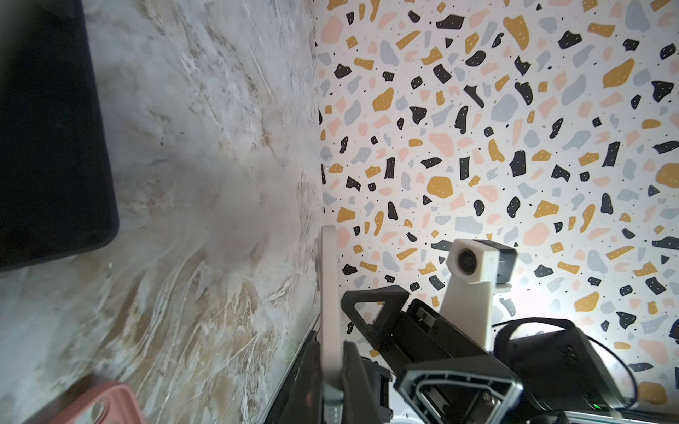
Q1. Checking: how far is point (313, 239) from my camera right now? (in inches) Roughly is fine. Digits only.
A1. 20

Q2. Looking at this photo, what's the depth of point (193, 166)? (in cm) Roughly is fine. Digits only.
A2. 20

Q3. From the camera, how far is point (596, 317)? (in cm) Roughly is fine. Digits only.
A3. 61

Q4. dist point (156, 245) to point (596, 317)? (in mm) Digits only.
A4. 930

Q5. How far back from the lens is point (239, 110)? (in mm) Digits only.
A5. 264

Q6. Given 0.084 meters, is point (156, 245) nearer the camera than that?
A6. Nope

